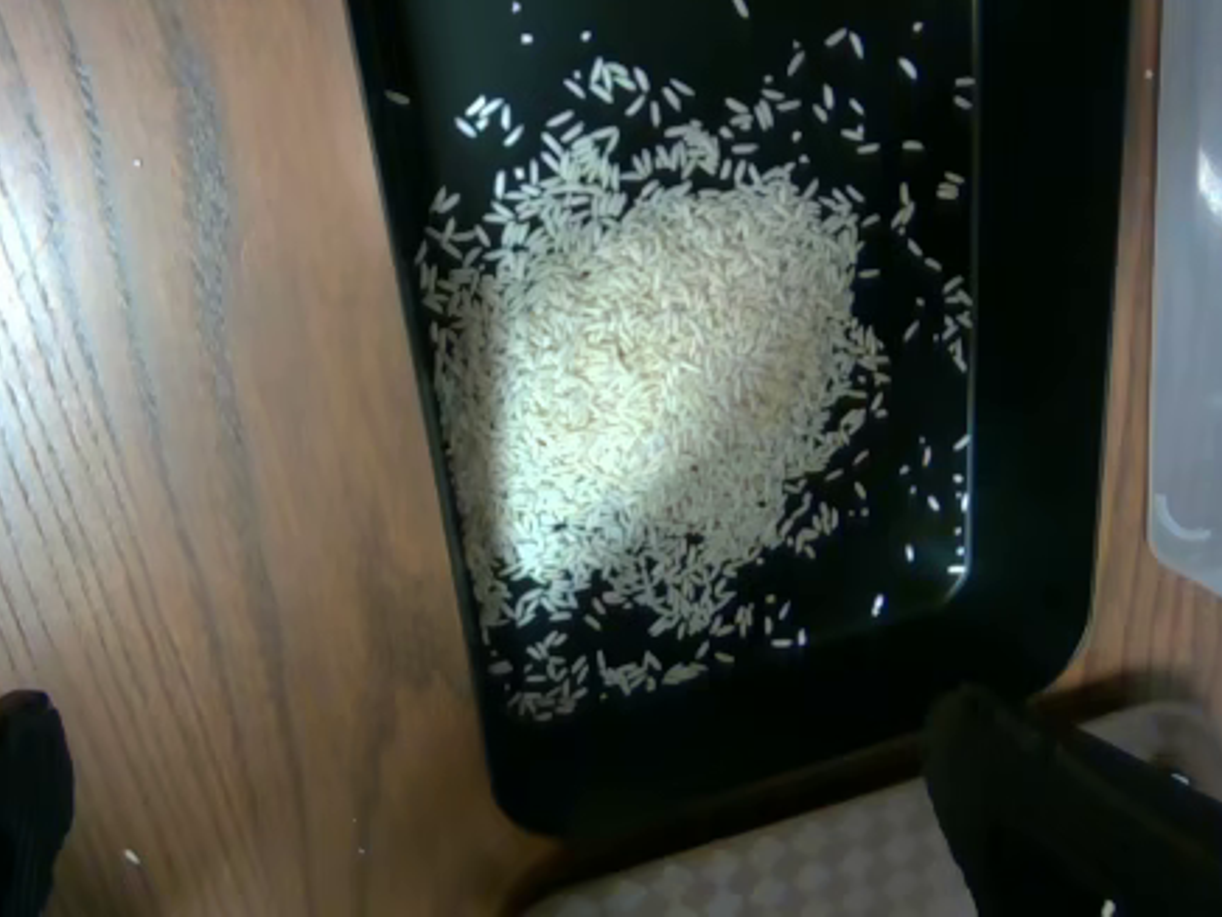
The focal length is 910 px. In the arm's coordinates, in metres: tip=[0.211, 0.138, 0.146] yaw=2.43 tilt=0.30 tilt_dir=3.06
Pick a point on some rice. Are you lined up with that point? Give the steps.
Rice: at (668, 388)
Where the gripper would land: (345, 379)
Error right in the picture: about 0.091 m
Error up in the picture: about -0.006 m
Picture right, in the arm's axes = (cos(yaw), sin(yaw)) = (cos(2.43), sin(2.43)) = (-0.757, 0.653)
Picture up, in the arm's axes = (-sin(yaw), cos(yaw)) = (-0.653, -0.757)
Move = error right * picture right + error up * picture up = 0.091 * (-0.757, 0.653) + (-0.006) * (-0.653, -0.757) = (-0.065, 0.064) m
Target = tip + move = (0.211, 0.138) + (-0.065, 0.064) = (0.146, 0.202) m
Length of the move = sqrt((-0.065)^2 + 0.064^2) = 0.091 m
Lined up (within 0.02 m)? 0.091 >= 0.02, so no
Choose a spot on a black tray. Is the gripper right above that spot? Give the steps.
Black tray: at (1058, 189)
Where the gripper would land: (345, 379)
Error right in the picture: about 0.193 m
Error up in the picture: about 0.052 m
Picture right, in the arm's axes = (cos(yaw), sin(yaw)) = (cos(2.43), sin(2.43)) = (-0.757, 0.653)
Picture up, in the arm's axes = (-sin(yaw), cos(yaw)) = (-0.653, -0.757)
Move = error right * picture right + error up * picture up = 0.193 * (-0.757, 0.653) + 0.052 * (-0.653, -0.757) = (-0.180, 0.087) m
Target = tip + move = (0.211, 0.138) + (-0.180, 0.087) = (0.031, 0.225) m
Length of the move = sqrt((-0.180)^2 + 0.087^2) = 0.200 m
Lined up (within 0.02 m)? 0.200 >= 0.02, so no
